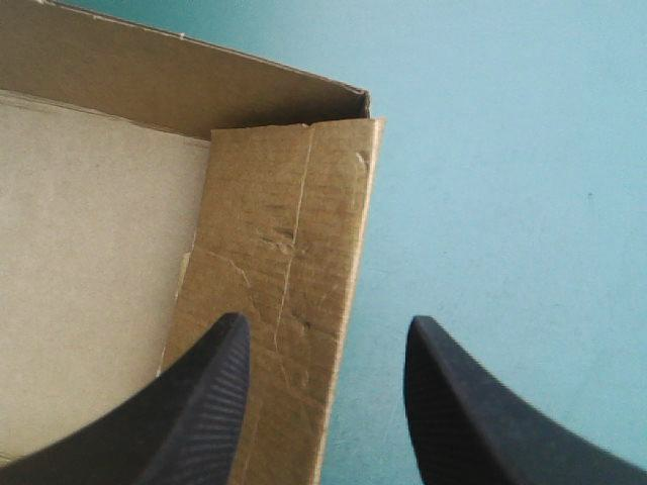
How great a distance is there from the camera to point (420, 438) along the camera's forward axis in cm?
10.7

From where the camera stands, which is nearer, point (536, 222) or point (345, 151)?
point (345, 151)

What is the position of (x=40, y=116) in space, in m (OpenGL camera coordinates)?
(-0.142, 0.052, -0.254)

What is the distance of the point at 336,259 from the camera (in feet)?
0.558

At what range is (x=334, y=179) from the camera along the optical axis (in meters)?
0.177

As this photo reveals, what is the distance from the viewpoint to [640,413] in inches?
11.26

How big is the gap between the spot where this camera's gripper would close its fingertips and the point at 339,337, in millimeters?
42

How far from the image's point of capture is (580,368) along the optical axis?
0.285 meters

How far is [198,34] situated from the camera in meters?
0.284

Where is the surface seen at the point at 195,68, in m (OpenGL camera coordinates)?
(-0.047, 0.056, -0.187)

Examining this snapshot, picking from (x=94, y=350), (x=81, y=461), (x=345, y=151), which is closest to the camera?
(x=81, y=461)

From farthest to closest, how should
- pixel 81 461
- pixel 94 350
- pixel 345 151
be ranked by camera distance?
pixel 94 350 > pixel 345 151 > pixel 81 461

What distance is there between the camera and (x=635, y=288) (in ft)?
0.962

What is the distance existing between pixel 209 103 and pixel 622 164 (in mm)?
243

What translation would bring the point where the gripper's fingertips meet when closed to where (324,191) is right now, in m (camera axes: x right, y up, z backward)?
(-0.001, 0.042, -0.058)

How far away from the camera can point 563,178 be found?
296mm

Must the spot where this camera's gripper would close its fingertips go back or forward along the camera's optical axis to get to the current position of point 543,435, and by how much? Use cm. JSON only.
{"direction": "back", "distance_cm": 5.0}

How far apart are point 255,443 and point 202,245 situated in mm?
95

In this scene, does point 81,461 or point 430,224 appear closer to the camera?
point 81,461

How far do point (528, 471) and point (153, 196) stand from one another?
230mm

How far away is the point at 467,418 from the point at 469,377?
1.3 centimetres

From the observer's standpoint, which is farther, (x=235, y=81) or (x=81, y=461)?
(x=235, y=81)

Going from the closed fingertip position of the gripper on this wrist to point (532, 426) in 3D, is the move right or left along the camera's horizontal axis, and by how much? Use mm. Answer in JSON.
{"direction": "right", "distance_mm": 30}

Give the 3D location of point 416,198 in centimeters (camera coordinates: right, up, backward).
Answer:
(5.4, 1.2, -28.6)

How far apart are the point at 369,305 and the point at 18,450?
0.609 feet

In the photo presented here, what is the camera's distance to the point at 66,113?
256mm

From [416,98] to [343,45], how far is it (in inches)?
2.06
